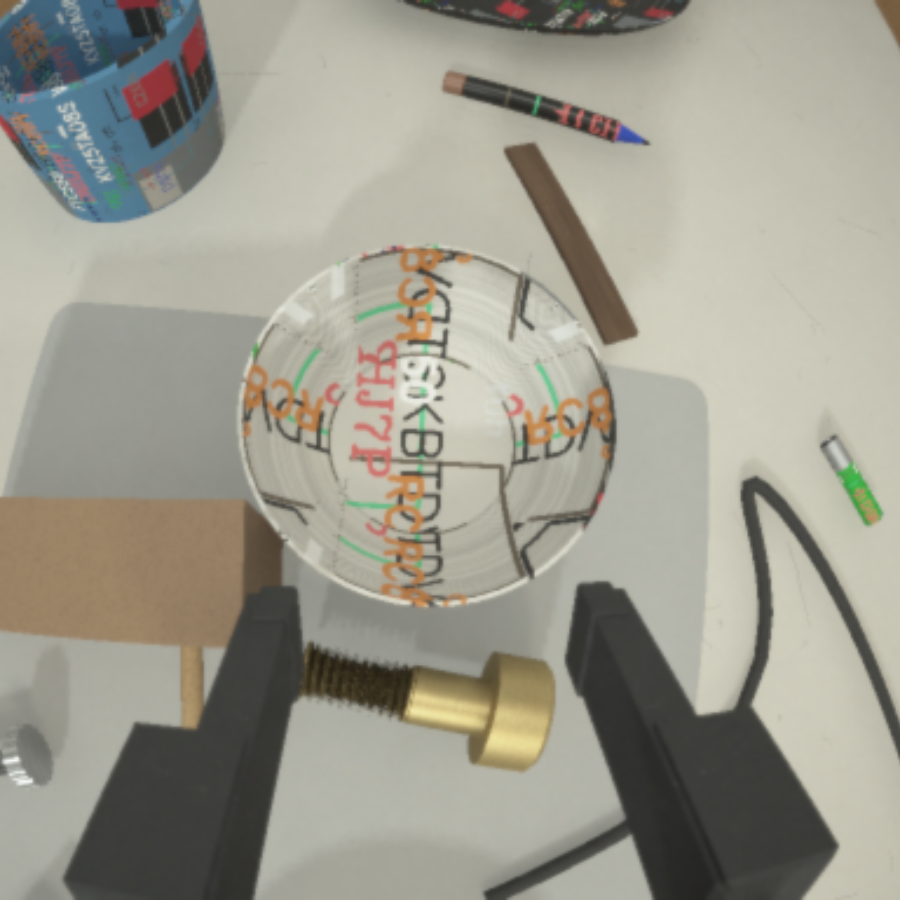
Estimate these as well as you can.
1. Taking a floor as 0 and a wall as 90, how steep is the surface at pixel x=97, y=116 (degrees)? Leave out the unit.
90
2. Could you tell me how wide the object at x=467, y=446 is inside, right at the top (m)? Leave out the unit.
0.115
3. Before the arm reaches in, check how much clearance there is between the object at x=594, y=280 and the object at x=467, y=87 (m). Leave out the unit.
0.019
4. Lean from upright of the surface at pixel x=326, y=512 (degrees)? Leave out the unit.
38
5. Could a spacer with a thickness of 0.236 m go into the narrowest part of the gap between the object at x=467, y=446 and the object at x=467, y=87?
no
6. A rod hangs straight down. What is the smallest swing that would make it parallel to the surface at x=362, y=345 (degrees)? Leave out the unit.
39
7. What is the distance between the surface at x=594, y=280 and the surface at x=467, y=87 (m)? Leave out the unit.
0.118
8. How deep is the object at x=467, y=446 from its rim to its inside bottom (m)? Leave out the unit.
0.036
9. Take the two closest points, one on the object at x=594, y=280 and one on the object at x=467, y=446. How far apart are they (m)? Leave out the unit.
0.045
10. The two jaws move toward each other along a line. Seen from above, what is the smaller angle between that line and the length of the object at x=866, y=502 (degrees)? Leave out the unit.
57
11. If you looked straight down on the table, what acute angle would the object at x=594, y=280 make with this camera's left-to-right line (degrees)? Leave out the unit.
70
